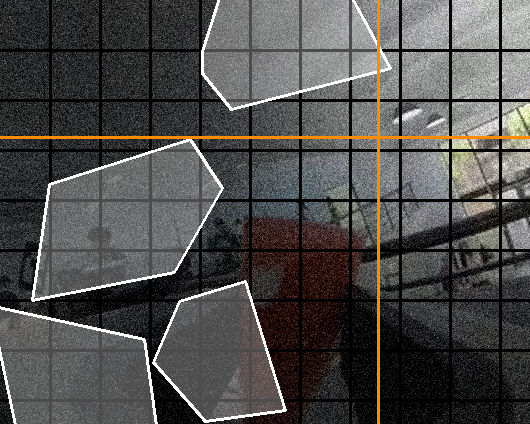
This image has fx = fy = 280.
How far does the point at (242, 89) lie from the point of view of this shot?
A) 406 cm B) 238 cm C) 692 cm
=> A)
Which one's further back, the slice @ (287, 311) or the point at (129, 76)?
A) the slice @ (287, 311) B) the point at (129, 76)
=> B)
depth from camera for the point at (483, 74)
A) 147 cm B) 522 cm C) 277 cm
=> B)
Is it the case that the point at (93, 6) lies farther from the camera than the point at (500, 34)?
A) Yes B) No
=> B)
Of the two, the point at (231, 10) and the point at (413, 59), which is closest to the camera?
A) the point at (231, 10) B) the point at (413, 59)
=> A)
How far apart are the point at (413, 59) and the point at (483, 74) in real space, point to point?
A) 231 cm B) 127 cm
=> A)
